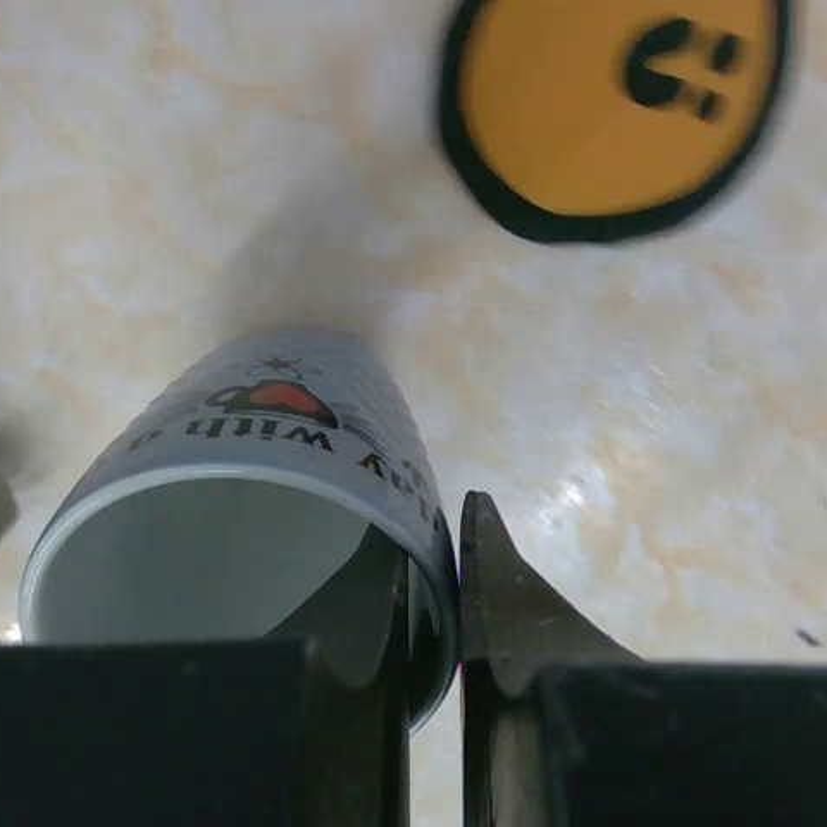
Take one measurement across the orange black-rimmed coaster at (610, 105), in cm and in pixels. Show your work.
Real span ≈ 8.4 cm
Edges: (438, 122), (769, 122)
Apparent span = 769 − 438 = 331 px
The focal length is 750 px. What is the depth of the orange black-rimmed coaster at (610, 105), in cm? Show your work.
Distance from the camera = focal length × real span ÷ apparent span = 750 × 8.4 ÷ 331 = 19.0 cm
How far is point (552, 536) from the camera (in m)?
0.226
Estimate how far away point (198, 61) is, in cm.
17.8
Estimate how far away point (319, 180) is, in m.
0.188
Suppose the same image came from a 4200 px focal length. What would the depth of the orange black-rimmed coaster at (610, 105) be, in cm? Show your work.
Distance from the camera = focal length × real span ÷ apparent span = 4200 × 8.4 ÷ 331 = 106.6 cm
